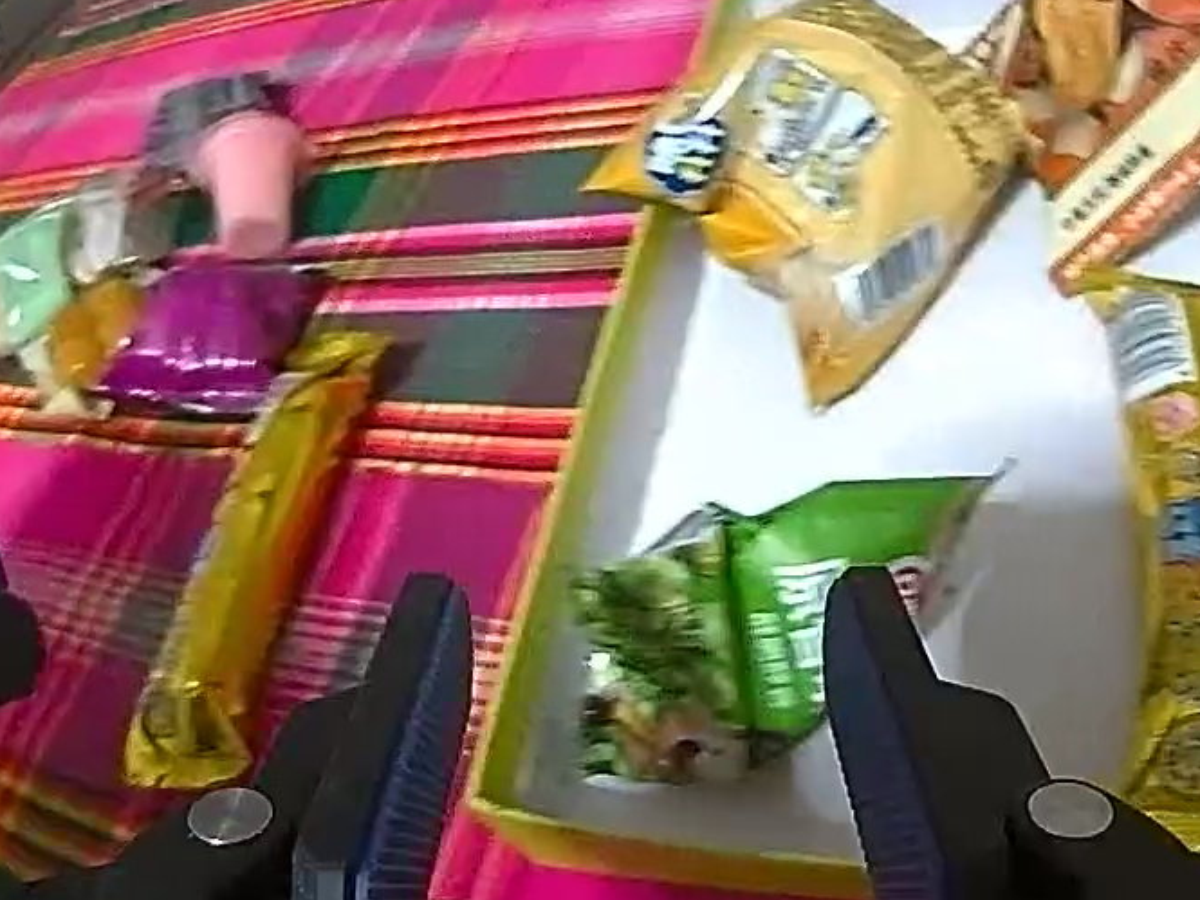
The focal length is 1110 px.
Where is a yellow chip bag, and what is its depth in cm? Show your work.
Pixel: (840, 156)
Endpoints: (711, 58), (943, 282)
Apparent span = √((943 − 711)² + (282 − 58)²) = 322 px
Real span ≈ 7.7 cm
Depth = focal length × real span ÷ apparent span = 1110 × 7.7 ÷ 322 = 26.5 cm
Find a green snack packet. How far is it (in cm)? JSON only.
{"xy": [699, 628], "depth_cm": 16.5}
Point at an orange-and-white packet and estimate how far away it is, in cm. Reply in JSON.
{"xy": [1141, 82], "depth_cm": 23.4}
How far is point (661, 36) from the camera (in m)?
0.410
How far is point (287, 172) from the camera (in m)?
0.383
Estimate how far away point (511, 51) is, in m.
0.437
